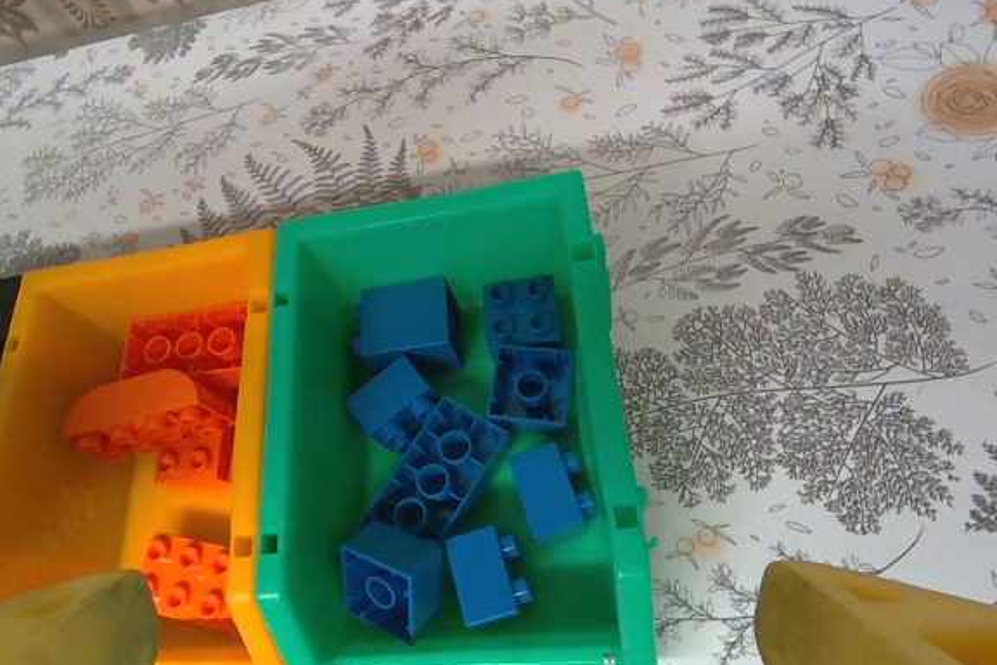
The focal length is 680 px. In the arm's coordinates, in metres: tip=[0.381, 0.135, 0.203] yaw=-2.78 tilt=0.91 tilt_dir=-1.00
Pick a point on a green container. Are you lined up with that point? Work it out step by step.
Green container: at (575, 653)
Spot straight below the gripper: (570, 633)
Offset right in the picture ≈ 0.002 m
Offset up in the picture ≈ -0.007 m
Picture right, in the arm's axes = (cos(yaw), sin(yaw)) = (cos(-2.78), sin(-2.78)) = (-0.935, -0.354)
Picture up, in the arm's axes = (-sin(yaw), cos(yaw)) = (0.354, -0.935)
Move = offset right · picture right + offset up · picture up = 0.002 · (-0.935, -0.354) + (-0.007) · (0.354, -0.935) = (-0.004, 0.006) m
New position = tip + move = (0.381, 0.135) + (-0.004, 0.006) = (0.377, 0.141) m
Distance to move = √((-0.004)² + 0.006²) = 0.007 m
Lined up (within 0.02 m)? 0.007 < 0.02, so yes
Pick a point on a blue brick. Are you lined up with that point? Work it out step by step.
Blue brick: at (490, 596)
Spot straight below the gripper: (570, 633)
Offset right in the picture ≈ -0.026 m
Offset up in the picture ≈ 0.012 m
Picture right, in the arm's axes = (cos(yaw), sin(yaw)) = (cos(-2.78), sin(-2.78)) = (-0.935, -0.354)
Picture up, in the arm's axes = (-sin(yaw), cos(yaw)) = (0.354, -0.935)
Move = offset right · picture right + offset up · picture up = -0.026 · (-0.935, -0.354) + 0.012 · (0.354, -0.935) = (0.029, -0.002) m
New position = tip + move = (0.381, 0.135) + (0.029, -0.002) = (0.410, 0.133) m
Distance to move = √(0.029² + (-0.002)²) = 0.029 m
Lined up (within 0.02 m)? 0.029 ≥ 0.02, so no
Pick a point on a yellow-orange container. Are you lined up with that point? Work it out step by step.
Yellow-orange container: at (56, 513)
Spot straight below the gripper: (570, 633)
Offset right in the picture ≈ -0.205 m
Offset up in the picture ≈ 0.048 m
Picture right, in the arm's axes = (cos(yaw), sin(yaw)) = (cos(-2.78), sin(-2.78)) = (-0.935, -0.354)
Picture up, in the arm's axes = (-sin(yaw), cos(yaw)) = (0.354, -0.935)
Move = offset right · picture right + offset up · picture up = -0.205 · (-0.935, -0.354) + 0.048 · (0.354, -0.935) = (0.209, 0.028) m
New position = tip + move = (0.381, 0.135) + (0.209, 0.028) = (0.590, 0.163) m
Distance to move = √(0.209² + 0.028²) = 0.211 m
Lined up (within 0.02 m)? 0.211 ≥ 0.02, so no
